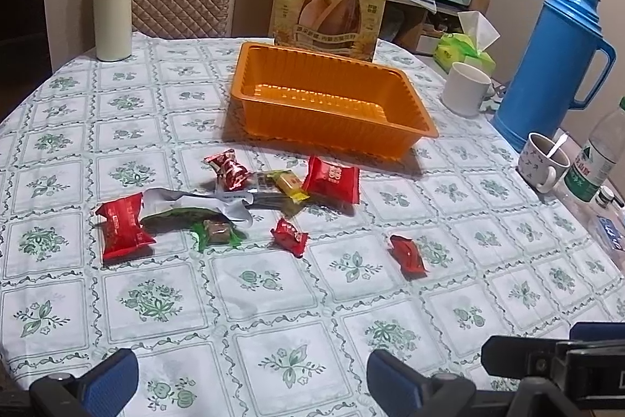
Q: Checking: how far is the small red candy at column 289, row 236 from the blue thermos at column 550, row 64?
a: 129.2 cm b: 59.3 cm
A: b
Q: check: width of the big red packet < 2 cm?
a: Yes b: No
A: b
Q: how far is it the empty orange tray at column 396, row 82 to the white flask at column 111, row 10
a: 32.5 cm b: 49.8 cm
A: b
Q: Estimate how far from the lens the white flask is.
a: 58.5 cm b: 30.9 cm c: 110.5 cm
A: a
